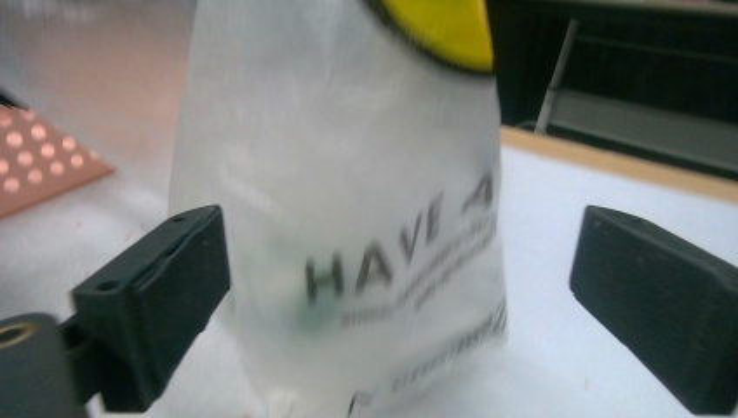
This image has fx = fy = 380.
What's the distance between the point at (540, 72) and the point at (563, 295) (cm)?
Roughly 151.6cm.
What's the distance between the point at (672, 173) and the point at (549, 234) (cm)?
Roughly 21.6cm.
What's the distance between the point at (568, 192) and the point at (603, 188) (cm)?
Roughly 3.4cm.
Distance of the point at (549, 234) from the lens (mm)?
Approximately 264mm.
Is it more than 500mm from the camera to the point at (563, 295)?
No
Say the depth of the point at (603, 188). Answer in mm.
320mm, roughly.
